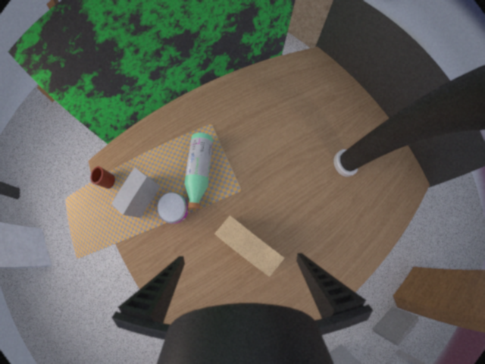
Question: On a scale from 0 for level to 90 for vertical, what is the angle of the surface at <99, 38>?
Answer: 90 deg

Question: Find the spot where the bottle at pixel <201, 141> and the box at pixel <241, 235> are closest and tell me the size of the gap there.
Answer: 7.8 cm

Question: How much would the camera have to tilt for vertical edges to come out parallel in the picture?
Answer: 75 deg

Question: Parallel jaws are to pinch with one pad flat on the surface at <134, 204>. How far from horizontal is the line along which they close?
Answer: 1 deg

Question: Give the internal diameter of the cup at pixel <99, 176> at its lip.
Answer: 4.7 cm

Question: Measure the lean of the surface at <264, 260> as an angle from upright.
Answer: 90 deg

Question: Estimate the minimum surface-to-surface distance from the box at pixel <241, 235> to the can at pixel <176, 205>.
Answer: 10.0 cm

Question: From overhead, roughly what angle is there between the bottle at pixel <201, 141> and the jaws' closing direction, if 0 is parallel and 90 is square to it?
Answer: 86 deg

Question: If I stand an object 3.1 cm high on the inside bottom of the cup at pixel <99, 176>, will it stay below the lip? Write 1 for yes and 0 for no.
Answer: 1

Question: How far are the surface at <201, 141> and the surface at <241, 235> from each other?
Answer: 26.7 cm

